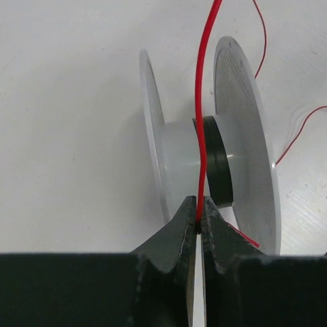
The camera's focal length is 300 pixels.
1. Is the point at <115, 49> more in the foreground than the white spool seen at <245, 143>?
No
2. depth of the point at <69, 120>
Round it.
38 centimeters
3. What's the camera depth reading for the point at <323, 89>? Round it.
35 centimeters
4. Distance of the point at <278, 45> from the lens? Round it.
36 centimeters
